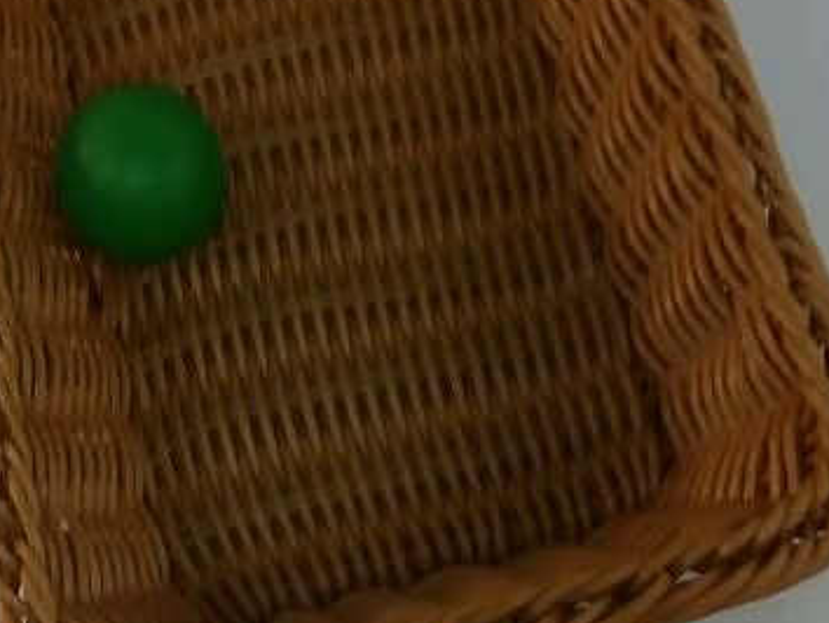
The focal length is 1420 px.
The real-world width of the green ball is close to 1.7 inches.
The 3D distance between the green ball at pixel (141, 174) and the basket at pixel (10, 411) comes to 2.8 inches.
